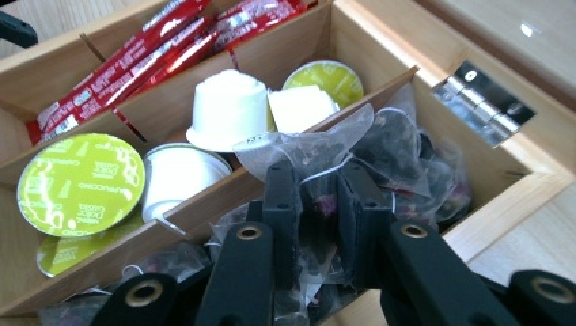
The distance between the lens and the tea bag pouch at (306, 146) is 10.9 cm.
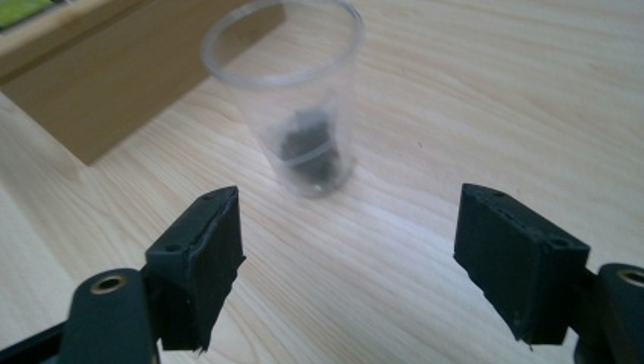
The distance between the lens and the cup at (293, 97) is 13.9 cm.
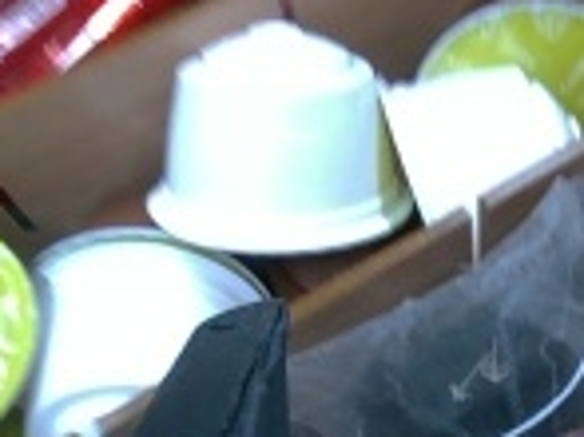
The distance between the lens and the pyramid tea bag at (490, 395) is 12.6 cm.
